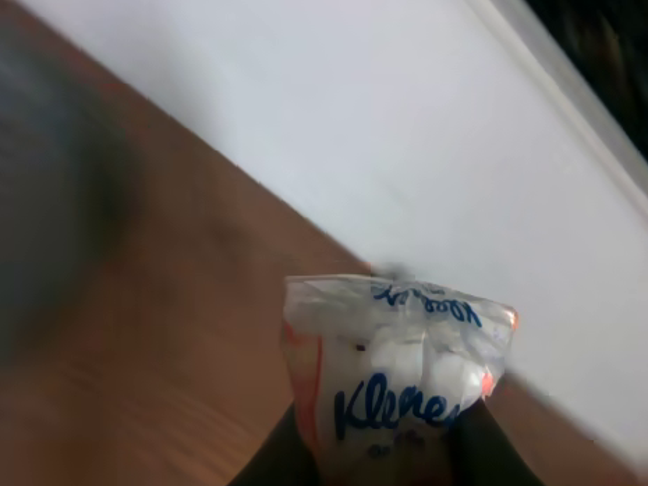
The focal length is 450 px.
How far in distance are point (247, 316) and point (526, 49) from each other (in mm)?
409

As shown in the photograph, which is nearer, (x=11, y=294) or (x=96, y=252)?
(x=11, y=294)

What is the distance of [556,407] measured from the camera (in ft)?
2.855

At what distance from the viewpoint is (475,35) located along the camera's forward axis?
15.45 inches

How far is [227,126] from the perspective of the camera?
1.850 ft

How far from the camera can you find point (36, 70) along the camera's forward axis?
0.509 meters

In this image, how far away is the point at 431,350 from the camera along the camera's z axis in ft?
0.236

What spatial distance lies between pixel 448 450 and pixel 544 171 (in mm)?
474

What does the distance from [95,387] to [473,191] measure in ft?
1.445

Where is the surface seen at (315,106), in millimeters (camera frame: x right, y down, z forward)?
(-8, -150, 503)

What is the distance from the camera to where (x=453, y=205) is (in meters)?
0.552

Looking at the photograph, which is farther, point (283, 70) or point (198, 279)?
point (198, 279)

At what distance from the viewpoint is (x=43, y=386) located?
1.355ft

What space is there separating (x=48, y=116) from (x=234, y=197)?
21.0 cm

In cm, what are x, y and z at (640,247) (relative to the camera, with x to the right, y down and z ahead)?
(38.8, 0.5, 51.4)

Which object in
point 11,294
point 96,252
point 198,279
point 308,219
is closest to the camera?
point 11,294

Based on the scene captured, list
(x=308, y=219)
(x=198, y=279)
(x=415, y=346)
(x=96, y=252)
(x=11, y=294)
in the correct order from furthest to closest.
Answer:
(x=308, y=219)
(x=198, y=279)
(x=96, y=252)
(x=11, y=294)
(x=415, y=346)

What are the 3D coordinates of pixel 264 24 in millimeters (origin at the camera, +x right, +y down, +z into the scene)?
(-57, -214, 451)

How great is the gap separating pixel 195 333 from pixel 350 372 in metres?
0.463

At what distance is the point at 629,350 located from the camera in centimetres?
67.7

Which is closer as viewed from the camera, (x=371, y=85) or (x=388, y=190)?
(x=371, y=85)

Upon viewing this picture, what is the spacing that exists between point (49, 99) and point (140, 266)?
20.0cm

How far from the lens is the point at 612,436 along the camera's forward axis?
36.44 inches
